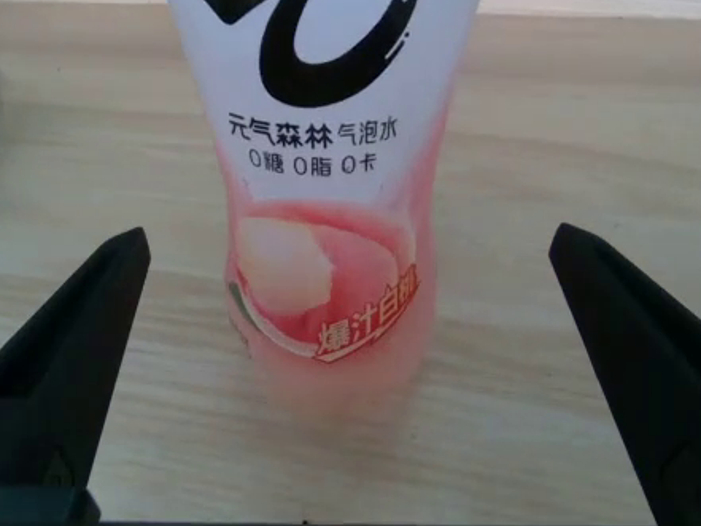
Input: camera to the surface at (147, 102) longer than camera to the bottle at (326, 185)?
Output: Yes.
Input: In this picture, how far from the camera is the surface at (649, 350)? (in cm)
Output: 9.0 cm.
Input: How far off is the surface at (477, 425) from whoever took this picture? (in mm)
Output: 174 mm.
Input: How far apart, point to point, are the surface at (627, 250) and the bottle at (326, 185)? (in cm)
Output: 18.5 cm.
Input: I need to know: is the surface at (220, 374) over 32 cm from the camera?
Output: No.
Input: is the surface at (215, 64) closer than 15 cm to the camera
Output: Yes.
